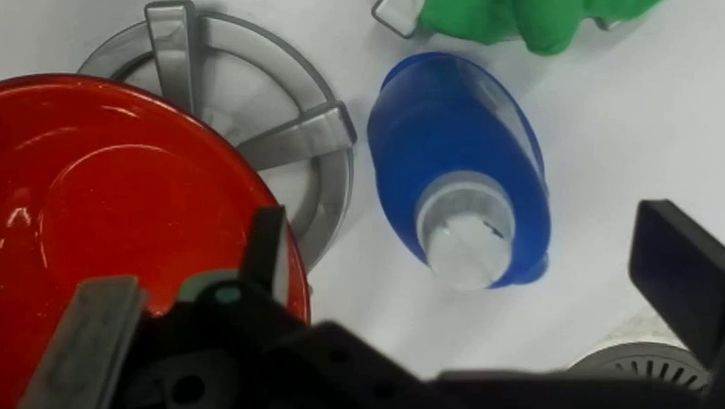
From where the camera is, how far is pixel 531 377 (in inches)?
4.00

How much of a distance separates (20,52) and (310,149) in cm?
14.2

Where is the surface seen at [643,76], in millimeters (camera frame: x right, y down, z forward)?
(109, -50, 253)

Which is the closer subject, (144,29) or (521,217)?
(521,217)

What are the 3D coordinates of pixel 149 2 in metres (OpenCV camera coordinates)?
(-0.090, -0.086, 0.270)

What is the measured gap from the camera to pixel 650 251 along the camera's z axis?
0.159m

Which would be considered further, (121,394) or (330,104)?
(330,104)

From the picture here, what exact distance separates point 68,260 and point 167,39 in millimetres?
108

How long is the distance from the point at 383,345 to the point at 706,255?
19.1cm

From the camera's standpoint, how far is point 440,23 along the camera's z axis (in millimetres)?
230

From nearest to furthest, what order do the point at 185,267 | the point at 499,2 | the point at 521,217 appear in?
the point at 521,217, the point at 499,2, the point at 185,267

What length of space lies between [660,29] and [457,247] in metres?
0.151

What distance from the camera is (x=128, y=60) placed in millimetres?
271

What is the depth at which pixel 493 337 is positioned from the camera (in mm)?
298

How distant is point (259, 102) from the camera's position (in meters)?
0.273

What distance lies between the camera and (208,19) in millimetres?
259

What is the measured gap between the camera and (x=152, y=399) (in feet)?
0.360

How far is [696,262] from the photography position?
13.9 centimetres

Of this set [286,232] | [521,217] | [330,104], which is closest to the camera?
[286,232]

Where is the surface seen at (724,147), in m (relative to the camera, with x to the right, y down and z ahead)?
(0.142, -0.022, 0.259)

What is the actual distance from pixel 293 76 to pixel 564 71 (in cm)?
10.8

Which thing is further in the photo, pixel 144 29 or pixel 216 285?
pixel 144 29

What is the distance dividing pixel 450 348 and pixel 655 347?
504mm
